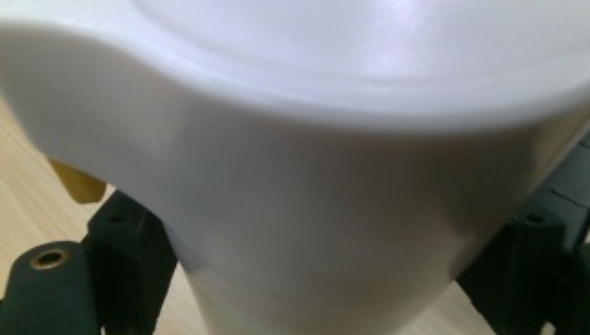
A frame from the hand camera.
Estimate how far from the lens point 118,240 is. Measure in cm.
7.1 cm
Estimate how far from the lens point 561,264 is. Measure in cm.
7.6 cm
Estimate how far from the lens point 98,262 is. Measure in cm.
7.1 cm
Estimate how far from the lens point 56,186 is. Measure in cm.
19.4 cm
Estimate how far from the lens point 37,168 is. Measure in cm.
20.1 cm
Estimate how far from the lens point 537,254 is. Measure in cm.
7.5 cm
